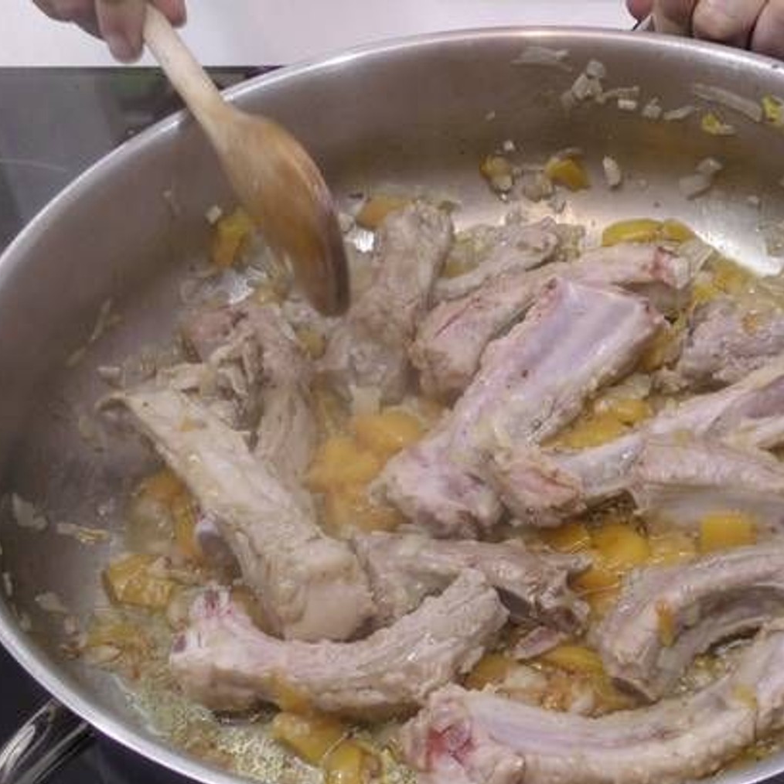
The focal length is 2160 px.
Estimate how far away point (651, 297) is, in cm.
77.3
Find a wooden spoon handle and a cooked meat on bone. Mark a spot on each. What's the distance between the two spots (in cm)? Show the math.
Wooden spoon handle: at (186, 74), depth: about 72.1 cm
Cooked meat on bone: at (622, 742), depth: about 63.0 cm
Offset in the image plane: about 25.3 cm
Depth offset = 72.1 - 63.0 = 9.1 cm
Distance = sqrt(offset in the image plane^2 + depth offset^2) = sqrt(25.3^2 + 9.1^2) = 26.9 cm
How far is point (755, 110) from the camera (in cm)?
78.9
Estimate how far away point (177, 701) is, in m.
0.688
